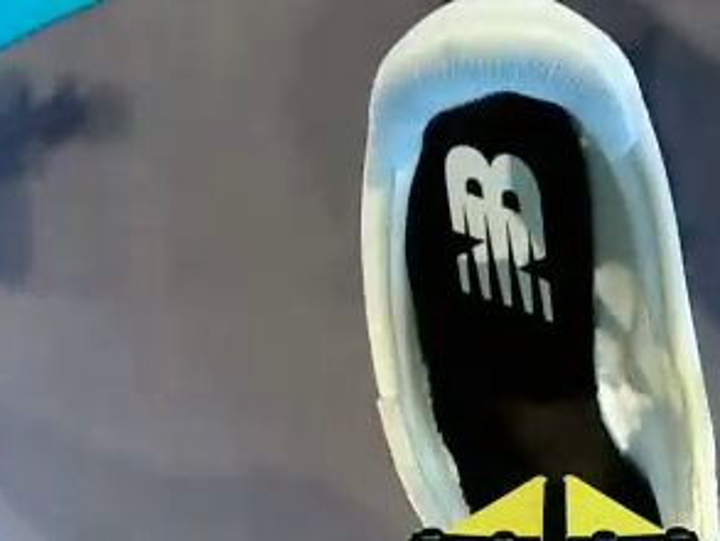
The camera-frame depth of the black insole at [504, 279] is 15.3 cm.
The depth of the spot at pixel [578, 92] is 6.8 cm.
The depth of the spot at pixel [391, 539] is 23.9 cm.
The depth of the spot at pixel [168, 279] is 23.3 cm.
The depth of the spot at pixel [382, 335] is 12.0 cm.
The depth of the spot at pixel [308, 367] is 22.4 cm.
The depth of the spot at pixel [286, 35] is 19.4 cm.
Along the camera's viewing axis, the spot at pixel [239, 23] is 19.8 cm out.
